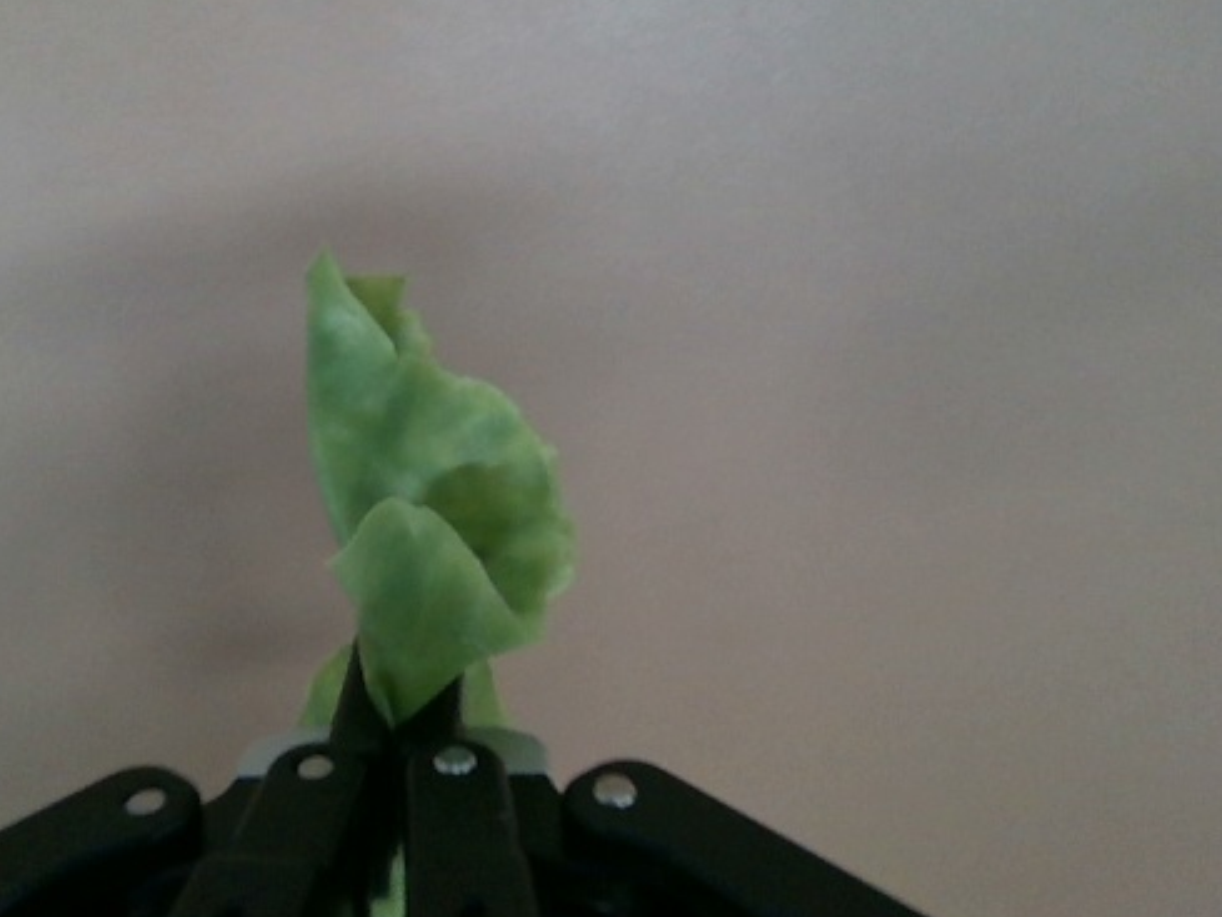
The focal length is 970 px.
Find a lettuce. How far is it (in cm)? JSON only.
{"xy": [436, 475], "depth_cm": 14.1}
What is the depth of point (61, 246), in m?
0.37
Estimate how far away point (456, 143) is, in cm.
35.5
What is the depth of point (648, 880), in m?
0.10
